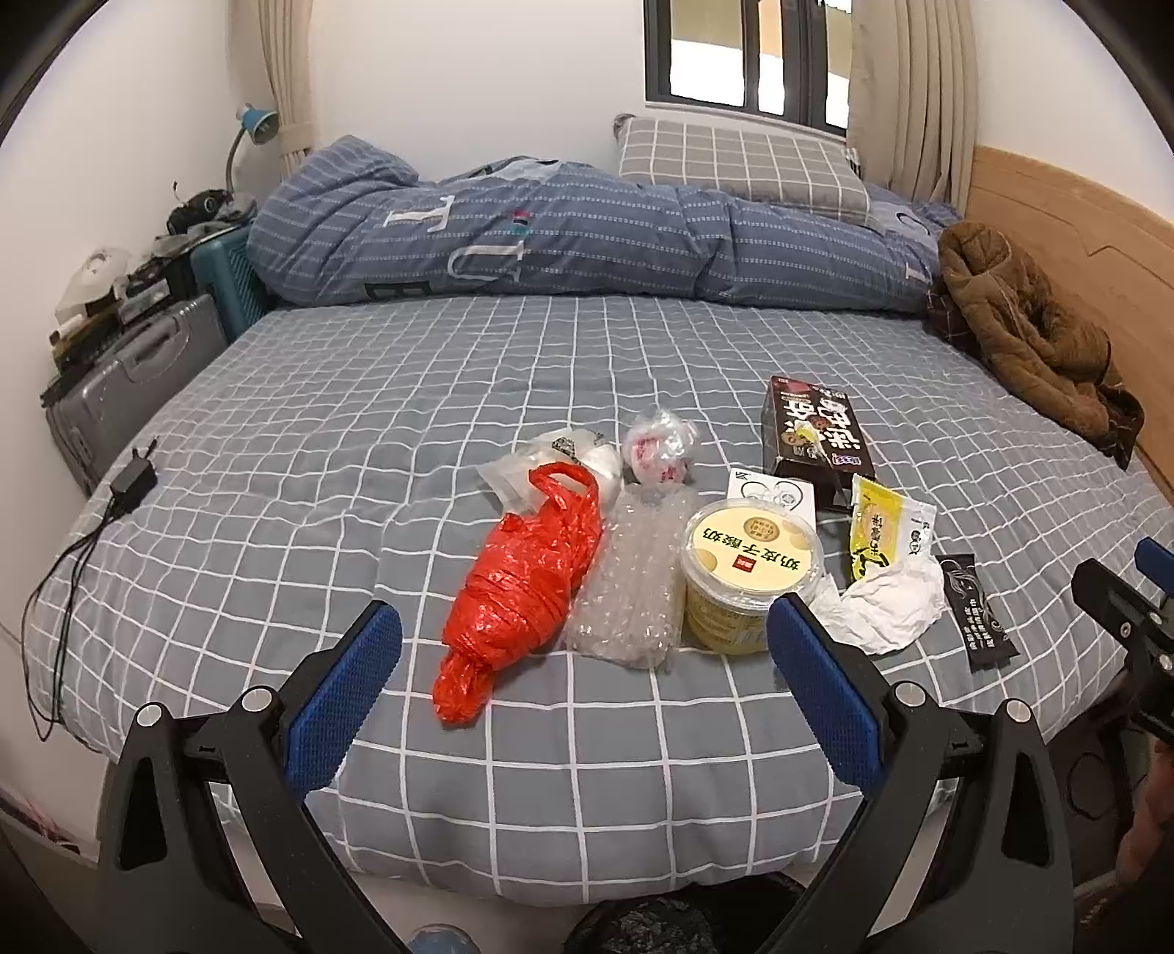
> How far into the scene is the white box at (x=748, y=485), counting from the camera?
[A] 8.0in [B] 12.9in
[B] 12.9in
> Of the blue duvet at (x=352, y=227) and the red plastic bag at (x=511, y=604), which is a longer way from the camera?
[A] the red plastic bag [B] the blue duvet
[B] the blue duvet
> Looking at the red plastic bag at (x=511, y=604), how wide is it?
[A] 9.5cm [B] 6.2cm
[B] 6.2cm
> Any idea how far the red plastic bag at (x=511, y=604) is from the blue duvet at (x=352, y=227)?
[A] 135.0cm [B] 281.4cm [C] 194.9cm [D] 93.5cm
[D] 93.5cm
